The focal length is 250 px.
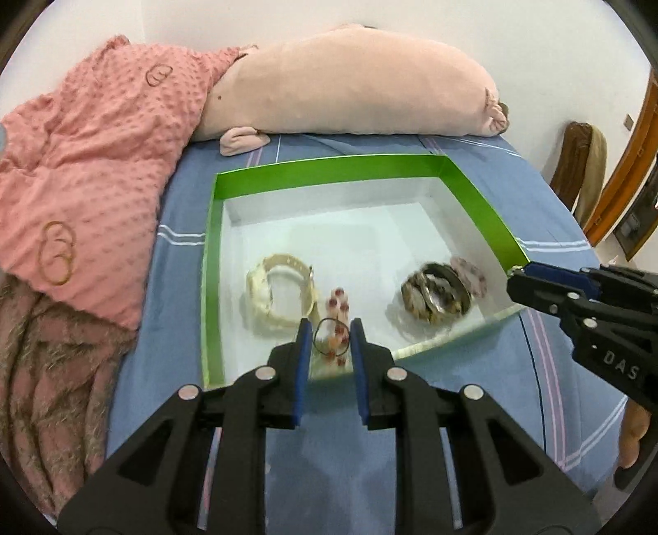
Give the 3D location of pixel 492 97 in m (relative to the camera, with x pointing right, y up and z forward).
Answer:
(0.327, 0.329, 0.344)

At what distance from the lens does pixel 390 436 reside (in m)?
0.16

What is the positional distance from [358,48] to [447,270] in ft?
1.28

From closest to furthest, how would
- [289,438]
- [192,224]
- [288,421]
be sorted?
[288,421]
[289,438]
[192,224]

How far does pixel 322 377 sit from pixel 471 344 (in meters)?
0.17

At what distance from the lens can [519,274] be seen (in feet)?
0.40

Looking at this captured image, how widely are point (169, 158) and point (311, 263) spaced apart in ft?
0.92

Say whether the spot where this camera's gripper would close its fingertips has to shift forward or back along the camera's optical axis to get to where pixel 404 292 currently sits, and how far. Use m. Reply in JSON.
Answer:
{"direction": "forward", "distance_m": 0.081}

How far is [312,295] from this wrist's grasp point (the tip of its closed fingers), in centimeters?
8.4

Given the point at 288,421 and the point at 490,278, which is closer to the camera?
the point at 288,421

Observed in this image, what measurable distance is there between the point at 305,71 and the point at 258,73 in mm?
82

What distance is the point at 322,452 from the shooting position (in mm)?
155

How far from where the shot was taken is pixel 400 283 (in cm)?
24.8

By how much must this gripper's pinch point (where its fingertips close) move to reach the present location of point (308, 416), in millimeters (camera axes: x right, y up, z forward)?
(-16, -87, 42)

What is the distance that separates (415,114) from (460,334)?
389 mm

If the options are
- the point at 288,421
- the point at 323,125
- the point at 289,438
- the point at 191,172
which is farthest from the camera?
the point at 323,125

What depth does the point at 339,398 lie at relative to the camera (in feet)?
0.60

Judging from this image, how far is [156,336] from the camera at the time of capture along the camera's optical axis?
7.79 inches

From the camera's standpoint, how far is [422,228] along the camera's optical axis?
29.4 centimetres

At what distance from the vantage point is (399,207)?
1.024 feet

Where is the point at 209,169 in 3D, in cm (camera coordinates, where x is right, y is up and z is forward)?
(-19.2, 14.9, 35.6)

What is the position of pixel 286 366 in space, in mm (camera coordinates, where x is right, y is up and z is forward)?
(-15, -37, 84)

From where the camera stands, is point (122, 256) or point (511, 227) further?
point (511, 227)

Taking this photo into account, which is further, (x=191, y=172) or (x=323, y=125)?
(x=323, y=125)

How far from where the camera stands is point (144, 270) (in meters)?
0.22

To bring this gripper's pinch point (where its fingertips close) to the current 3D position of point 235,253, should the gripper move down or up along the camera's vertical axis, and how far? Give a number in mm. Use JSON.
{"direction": "up", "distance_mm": 44}

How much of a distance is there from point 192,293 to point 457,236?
31.2 centimetres
